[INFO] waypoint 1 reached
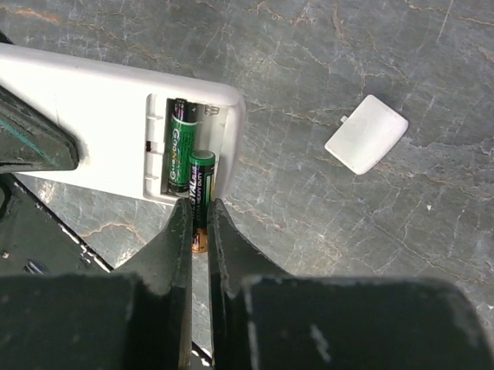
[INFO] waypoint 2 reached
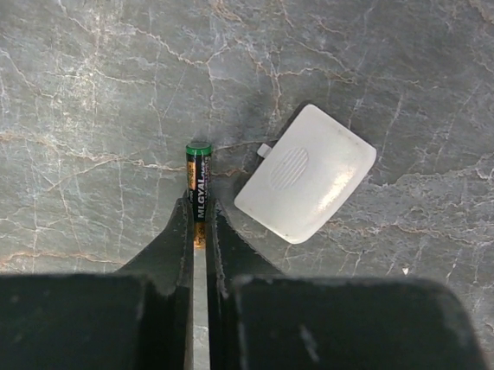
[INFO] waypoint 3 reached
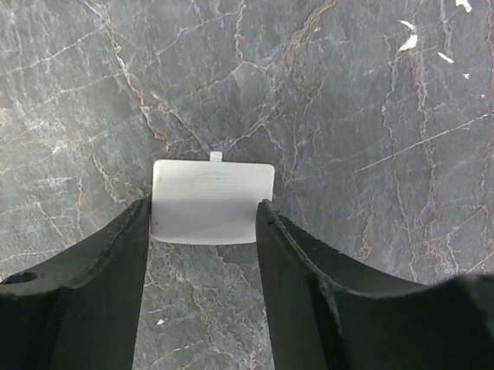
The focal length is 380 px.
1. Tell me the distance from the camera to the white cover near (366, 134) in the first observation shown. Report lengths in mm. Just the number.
261
